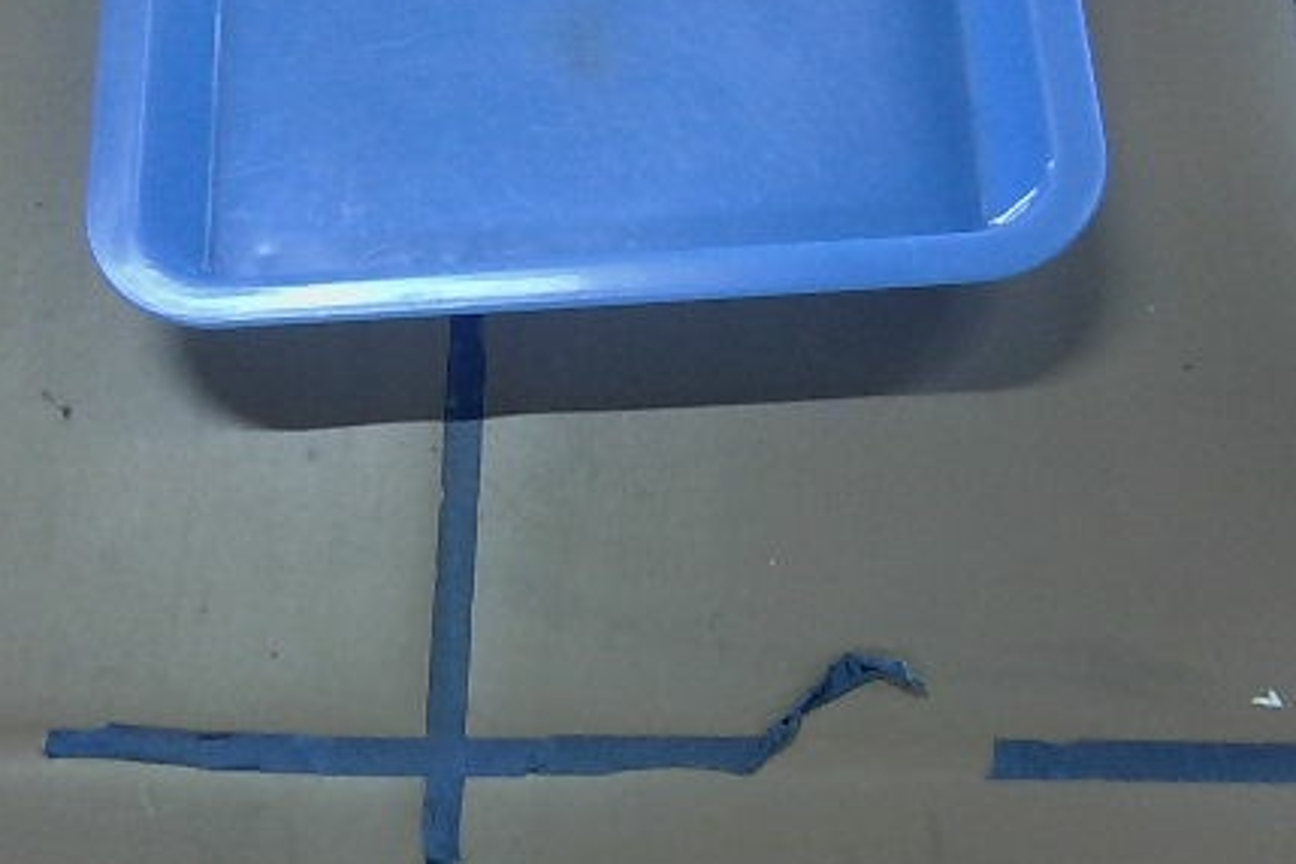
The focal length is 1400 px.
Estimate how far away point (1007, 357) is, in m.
0.37
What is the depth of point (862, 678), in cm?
34.6
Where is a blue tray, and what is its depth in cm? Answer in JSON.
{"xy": [391, 101], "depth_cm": 39.9}
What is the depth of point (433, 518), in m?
0.36
